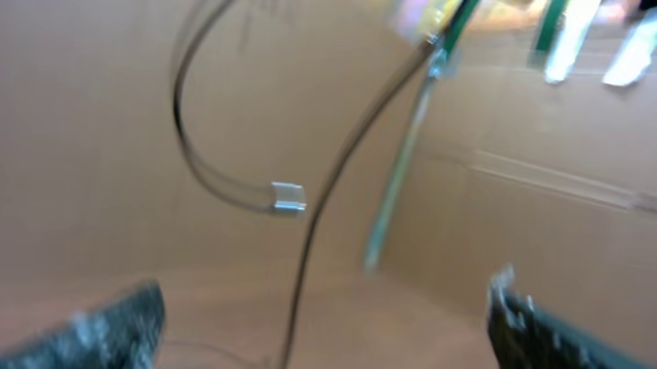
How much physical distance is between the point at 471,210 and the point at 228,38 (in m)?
0.804

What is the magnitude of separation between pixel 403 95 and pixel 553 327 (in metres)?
1.066

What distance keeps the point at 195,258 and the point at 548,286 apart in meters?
0.866

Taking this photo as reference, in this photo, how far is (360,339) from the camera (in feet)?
2.272

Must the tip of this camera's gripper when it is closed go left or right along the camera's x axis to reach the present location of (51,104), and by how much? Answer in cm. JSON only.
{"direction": "left", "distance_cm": 41.3}

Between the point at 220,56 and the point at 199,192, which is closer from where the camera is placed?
the point at 220,56

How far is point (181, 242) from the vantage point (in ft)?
2.281

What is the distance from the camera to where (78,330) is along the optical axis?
64mm

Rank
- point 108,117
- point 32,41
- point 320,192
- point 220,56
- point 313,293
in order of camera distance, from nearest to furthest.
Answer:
1. point 32,41
2. point 108,117
3. point 220,56
4. point 313,293
5. point 320,192

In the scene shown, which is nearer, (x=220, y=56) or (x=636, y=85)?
(x=220, y=56)

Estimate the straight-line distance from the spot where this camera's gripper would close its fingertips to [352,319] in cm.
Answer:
73.2

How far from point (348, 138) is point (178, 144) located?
471 mm

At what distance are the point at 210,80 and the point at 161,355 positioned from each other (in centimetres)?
48.0

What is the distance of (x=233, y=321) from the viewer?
625 mm

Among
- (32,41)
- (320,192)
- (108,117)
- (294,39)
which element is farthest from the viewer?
(320,192)

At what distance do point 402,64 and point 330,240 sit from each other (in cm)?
58.6

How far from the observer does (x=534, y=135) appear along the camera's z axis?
2.987 ft

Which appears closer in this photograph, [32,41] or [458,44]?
[32,41]

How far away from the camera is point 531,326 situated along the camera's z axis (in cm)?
7.6

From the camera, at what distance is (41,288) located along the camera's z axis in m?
0.549

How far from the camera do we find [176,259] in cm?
69.8

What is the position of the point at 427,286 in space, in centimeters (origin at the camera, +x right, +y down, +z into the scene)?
(31.4, 32.5, 106.7)

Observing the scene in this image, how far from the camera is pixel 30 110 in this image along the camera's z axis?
1.567 feet

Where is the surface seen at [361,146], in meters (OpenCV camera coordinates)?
(0.096, -0.118, 1.002)

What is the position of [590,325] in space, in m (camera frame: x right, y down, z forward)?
(0.616, 0.331, 0.779)

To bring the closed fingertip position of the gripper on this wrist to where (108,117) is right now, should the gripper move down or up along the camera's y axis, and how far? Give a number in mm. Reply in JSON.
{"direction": "up", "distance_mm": 146}

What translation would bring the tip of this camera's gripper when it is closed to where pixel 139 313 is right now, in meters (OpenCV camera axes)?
(-0.046, -0.002, -0.013)
